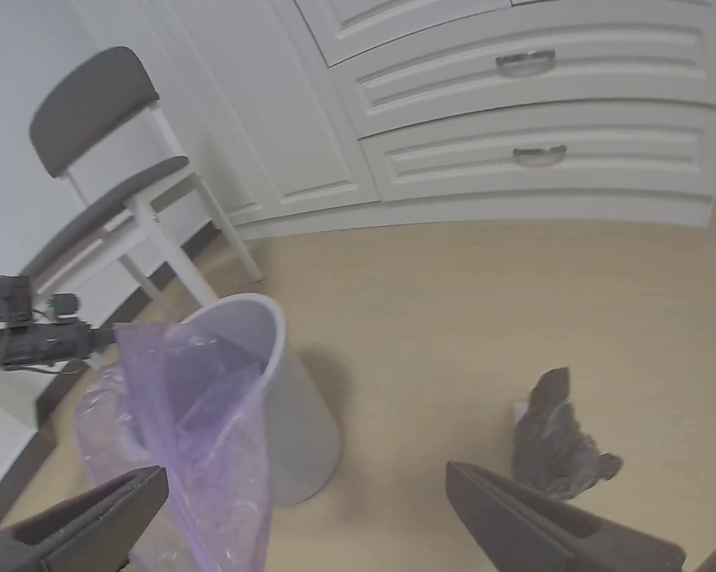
the surface at 246,241 compared to the surface at 172,58, nearer - The surface at 172,58.
straight-line distance the surface at 490,126 to the surface at 397,516 - 696 mm.
depth reading for the surface at 543,364 - 416 mm.
lens-to-surface at 490,126 distance - 580 mm.
viewer distance to the surface at 491,119 - 571 mm.
depth at the surface at 202,99 - 789 mm.
the surface at 543,364 ↔ the surface at 246,241 distance - 1137 mm.
the surface at 397,516 z-depth - 319 mm.
